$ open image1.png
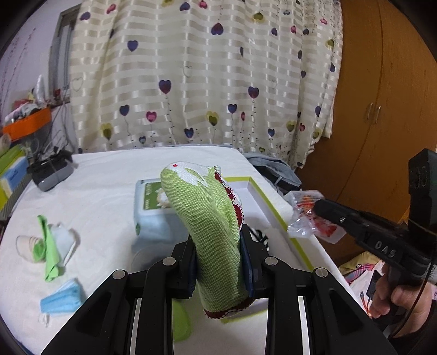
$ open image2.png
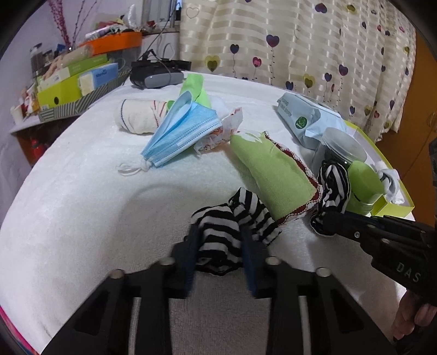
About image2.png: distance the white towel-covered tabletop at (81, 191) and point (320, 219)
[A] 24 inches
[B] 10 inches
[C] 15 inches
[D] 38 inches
B

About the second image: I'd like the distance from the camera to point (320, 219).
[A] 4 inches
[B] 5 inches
B

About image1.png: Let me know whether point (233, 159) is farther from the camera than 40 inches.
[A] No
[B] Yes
A

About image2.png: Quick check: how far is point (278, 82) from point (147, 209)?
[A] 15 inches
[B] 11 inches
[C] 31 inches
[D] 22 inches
C

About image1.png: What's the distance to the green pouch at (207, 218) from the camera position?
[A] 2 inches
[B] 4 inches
B

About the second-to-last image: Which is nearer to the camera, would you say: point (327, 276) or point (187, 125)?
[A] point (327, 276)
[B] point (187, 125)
A

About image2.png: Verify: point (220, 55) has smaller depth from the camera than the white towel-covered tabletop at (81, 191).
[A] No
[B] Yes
A

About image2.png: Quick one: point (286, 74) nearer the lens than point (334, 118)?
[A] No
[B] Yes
A

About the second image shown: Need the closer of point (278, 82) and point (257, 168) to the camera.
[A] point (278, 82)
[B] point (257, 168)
B

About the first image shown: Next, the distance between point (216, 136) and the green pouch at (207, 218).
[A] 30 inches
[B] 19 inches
A

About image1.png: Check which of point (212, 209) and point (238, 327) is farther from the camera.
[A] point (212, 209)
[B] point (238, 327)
B

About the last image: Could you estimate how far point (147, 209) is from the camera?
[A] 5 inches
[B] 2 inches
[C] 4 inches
A

